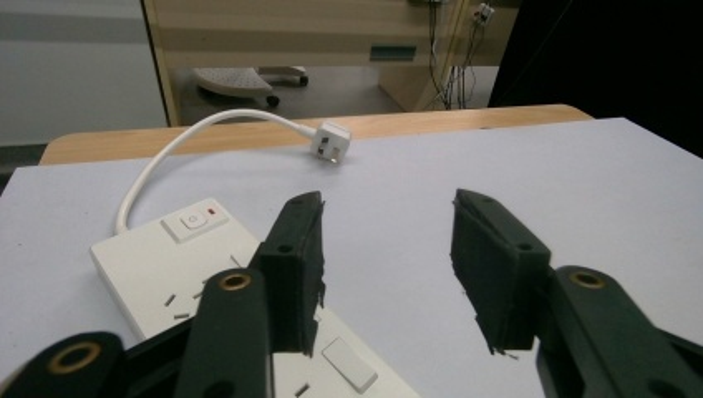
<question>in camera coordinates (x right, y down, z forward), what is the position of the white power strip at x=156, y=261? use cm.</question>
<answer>(-12.2, 3.9, 22.3)</answer>
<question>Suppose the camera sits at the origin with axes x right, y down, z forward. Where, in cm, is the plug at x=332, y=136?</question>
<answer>(-1.9, -6.2, 35.6)</answer>
